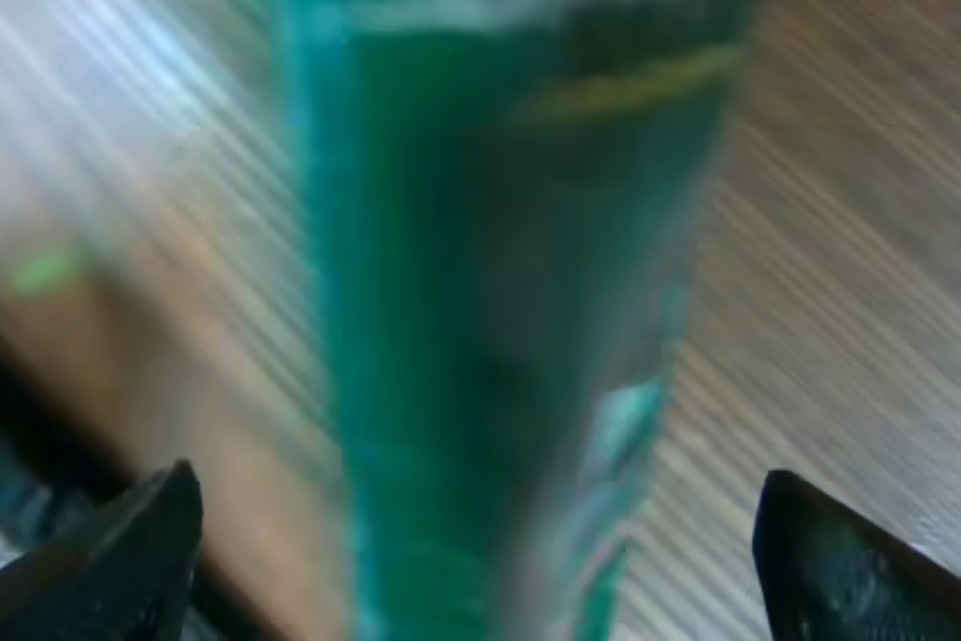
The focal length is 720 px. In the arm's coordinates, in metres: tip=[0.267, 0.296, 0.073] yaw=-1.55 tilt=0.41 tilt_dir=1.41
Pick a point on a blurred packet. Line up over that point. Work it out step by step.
Blurred packet: at (507, 242)
Where the gripper would land: (624, 269)
Offset right in the image ≈ -0.029 m
Offset up in the image ≈ 0.003 m
Image right, in the arm's axes = (cos(yaw), sin(yaw)) = (cos(-1.55), sin(-1.55)) = (0.021, -1.000)
Image up, in the arm's axes = (-sin(yaw), cos(yaw)) = (1.000, 0.021)
Move = offset right × image right + offset up × image up = -0.029 × (0.021, -1.000) + 0.003 × (1.000, 0.021) = (0.002, 0.029) m
Goal = tip + move = (0.267, 0.296) + (0.002, 0.029) = (0.269, 0.325) m
Length of the move = √(0.002² + 0.029²) = 0.029 m
Lined up before moving (within 0.02 m)? 0.029 ≥ 0.02, so no
